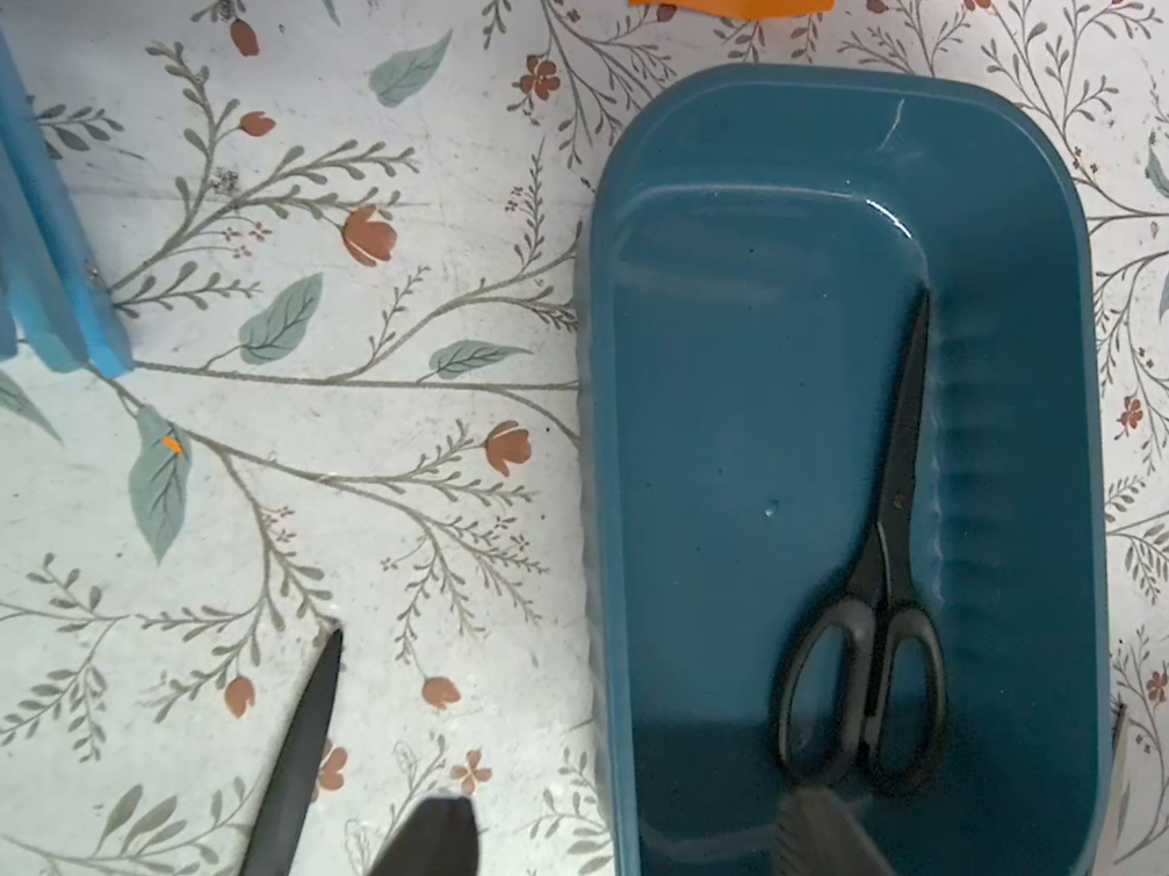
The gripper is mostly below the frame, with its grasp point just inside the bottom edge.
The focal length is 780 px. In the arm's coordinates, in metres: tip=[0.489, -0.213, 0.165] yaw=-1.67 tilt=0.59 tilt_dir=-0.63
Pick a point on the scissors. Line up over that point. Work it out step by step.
Scissors: pixel (881, 592)
Where the gripper would land: (488, 578)
Gap right in the image ≈ 0.143 m
Gap up in the image ≈ -0.012 m
Image right, in the arm's axes = (cos(yaw), sin(yaw)) = (cos(-1.67), sin(-1.67)) = (-0.099, -0.995)
Image up, in the arm's axes = (-sin(yaw), cos(yaw)) = (0.995, -0.099)
Move = gap right · image right + gap up · image up = 0.143 · (-0.099, -0.995) + (-0.012) · (0.995, -0.099) = (-0.026, -0.141) m
Goal = tip + move = (0.489, -0.213) + (-0.026, -0.141) = (0.463, -0.354) m
Distance to move = √((-0.026)² + (-0.141)²) = 0.143 m
Lined up before moving (within 0.02 m)? 0.143 ≥ 0.02, so no
